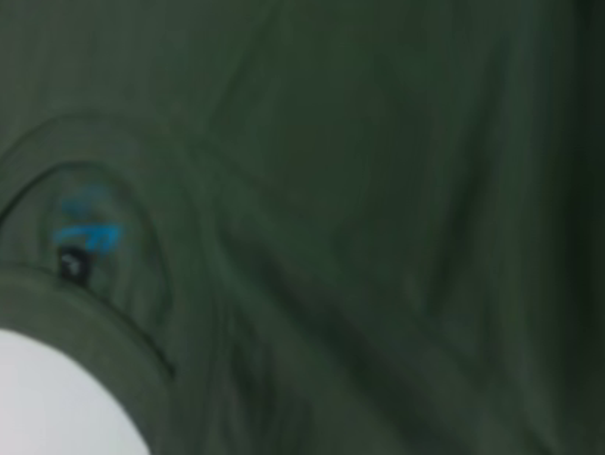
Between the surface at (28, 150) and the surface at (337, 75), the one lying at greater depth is the surface at (28, 150).
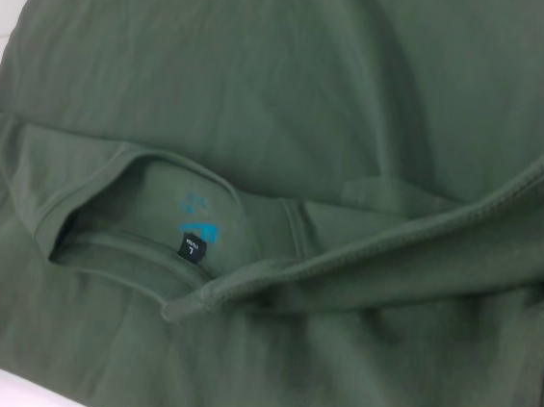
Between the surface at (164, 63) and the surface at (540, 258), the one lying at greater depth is the surface at (164, 63).
